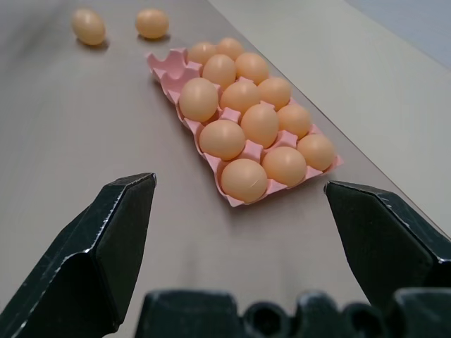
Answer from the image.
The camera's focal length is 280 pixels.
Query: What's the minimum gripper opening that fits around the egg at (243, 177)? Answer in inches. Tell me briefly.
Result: The physical width of the egg at (243, 177) comes out to 1.5 inches.
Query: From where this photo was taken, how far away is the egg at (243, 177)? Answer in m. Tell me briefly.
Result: From the lens, the egg at (243, 177) is about 0.228 metres away.
